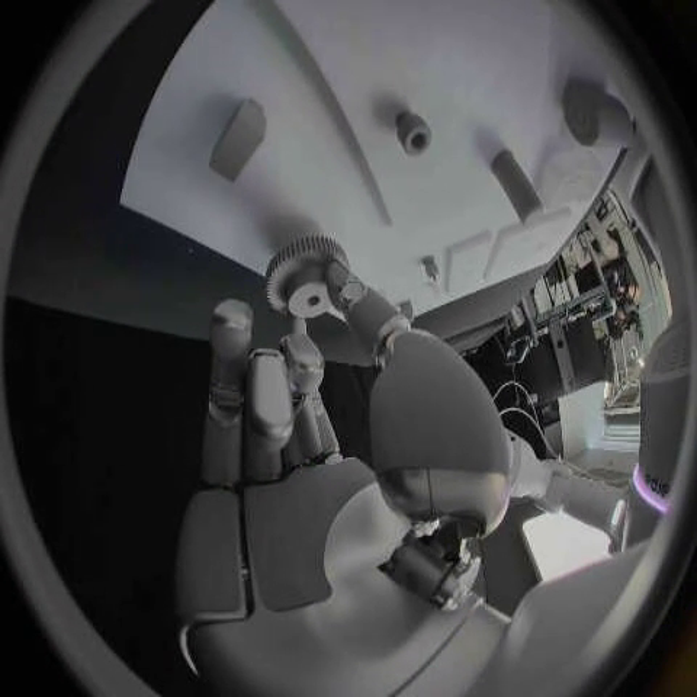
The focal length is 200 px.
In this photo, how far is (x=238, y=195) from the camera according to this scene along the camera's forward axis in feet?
0.298

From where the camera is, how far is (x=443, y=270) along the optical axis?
0.715 ft

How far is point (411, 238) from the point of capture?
0.524 ft

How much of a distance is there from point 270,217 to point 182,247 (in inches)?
2.92

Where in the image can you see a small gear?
[301,275]

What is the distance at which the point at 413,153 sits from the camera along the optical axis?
0.064 metres

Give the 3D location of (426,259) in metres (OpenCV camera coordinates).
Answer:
(0.089, -0.075, 0.190)

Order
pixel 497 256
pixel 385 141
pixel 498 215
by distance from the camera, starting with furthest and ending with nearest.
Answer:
pixel 497 256 → pixel 498 215 → pixel 385 141

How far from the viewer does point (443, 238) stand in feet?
0.536

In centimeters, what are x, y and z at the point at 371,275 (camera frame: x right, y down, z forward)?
(3.0, -6.2, 20.3)

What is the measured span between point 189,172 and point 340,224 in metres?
0.102

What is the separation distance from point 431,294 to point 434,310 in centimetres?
9.8

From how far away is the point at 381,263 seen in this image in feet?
0.613

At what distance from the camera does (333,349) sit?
461 millimetres

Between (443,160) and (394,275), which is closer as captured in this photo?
(443,160)

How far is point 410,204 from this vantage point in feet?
0.357

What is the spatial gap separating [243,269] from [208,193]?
74 millimetres

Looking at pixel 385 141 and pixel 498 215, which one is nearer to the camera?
pixel 385 141
